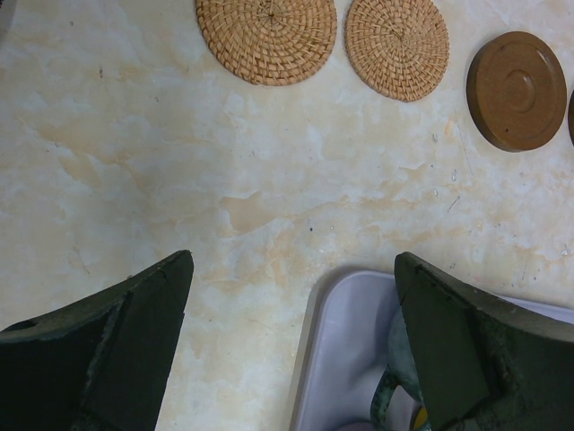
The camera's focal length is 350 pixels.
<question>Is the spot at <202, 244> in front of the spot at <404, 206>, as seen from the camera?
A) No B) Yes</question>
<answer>B</answer>
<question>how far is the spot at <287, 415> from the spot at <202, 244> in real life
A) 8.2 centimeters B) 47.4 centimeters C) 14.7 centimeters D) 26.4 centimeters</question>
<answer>C</answer>
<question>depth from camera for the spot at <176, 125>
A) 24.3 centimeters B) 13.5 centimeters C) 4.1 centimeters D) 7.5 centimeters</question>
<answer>A</answer>
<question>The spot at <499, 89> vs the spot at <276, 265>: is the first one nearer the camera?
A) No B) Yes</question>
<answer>A</answer>
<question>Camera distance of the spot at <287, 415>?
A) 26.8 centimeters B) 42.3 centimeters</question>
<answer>A</answer>
